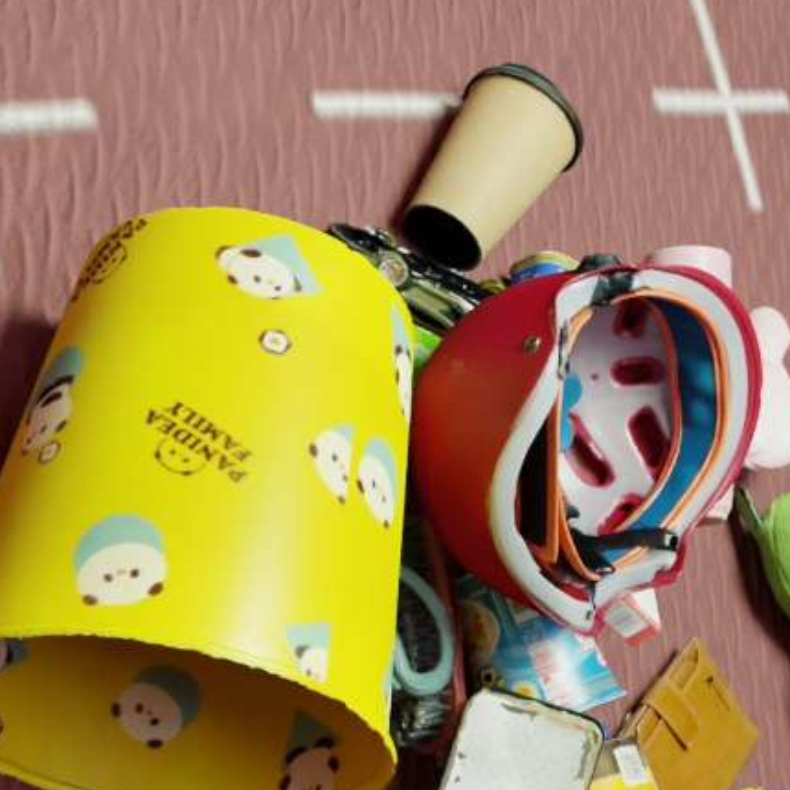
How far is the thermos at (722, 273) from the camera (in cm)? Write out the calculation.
Edges: (705, 245), (705, 518)
Real span across the line of sight ≈ 19.9 cm
Span in the image = 518 − 245 = 273 px
Focal length ≈ 1690 px
Depth = focal length × real span / span in the image = 1690 × 19.9 / 273 = 123.2 cm
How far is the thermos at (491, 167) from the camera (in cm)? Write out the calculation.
Edges: (556, 87), (408, 243)
Real span across the line of sight ≈ 14.8 cm
Span in the image = √((556 − 408)² + (243 − 87)²) = 215 px
Depth = focal length × real span / span in the image = 1690 × 14.8 / 215 = 116.3 cm
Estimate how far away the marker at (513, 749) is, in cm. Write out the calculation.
Edges: (450, 742), (602, 744)
Real span across the line of sight ≈ 10.0 cm
Span in the image = √((602 − 450)² + (744 − 742)²) = 152 px
Depth = focal length × real span / span in the image = 1690 × 10.0 / 152 = 111.2 cm
